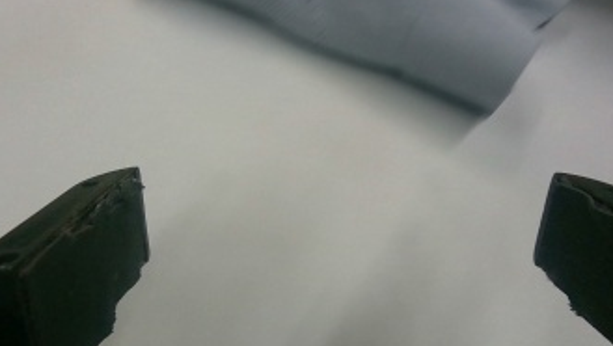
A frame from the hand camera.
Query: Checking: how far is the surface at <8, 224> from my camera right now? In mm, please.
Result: approx. 168 mm
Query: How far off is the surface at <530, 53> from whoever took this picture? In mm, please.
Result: approx. 205 mm
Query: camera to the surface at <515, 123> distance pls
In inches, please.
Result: approx. 8.6 in
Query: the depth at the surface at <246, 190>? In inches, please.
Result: approx. 7.2 in
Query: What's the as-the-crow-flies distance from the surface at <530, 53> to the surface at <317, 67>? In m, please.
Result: approx. 0.112 m
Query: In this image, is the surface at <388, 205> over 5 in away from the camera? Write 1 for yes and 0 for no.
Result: 1
